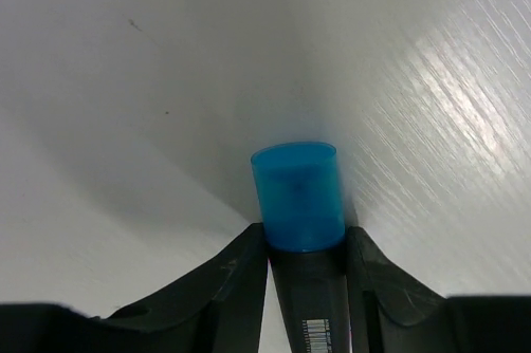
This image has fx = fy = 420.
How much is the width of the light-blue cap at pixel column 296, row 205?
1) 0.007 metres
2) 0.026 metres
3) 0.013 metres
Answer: 2
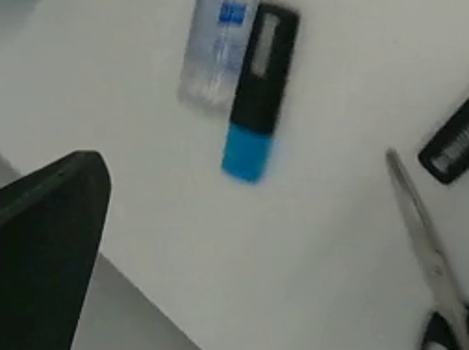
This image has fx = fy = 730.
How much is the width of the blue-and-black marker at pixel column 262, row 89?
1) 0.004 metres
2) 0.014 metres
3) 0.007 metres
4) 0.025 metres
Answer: 4
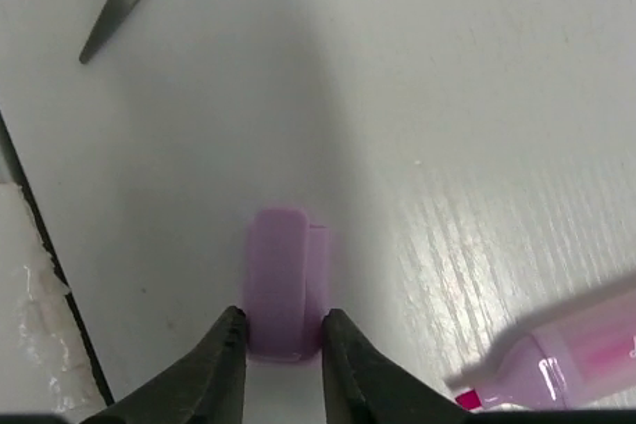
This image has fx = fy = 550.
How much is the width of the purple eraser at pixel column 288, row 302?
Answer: 0.024 metres
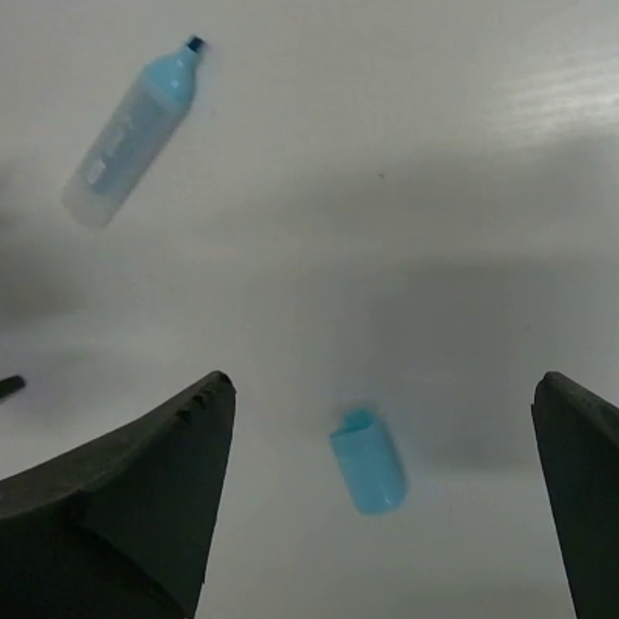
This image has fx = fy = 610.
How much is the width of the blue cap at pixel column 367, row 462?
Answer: 0.025 metres
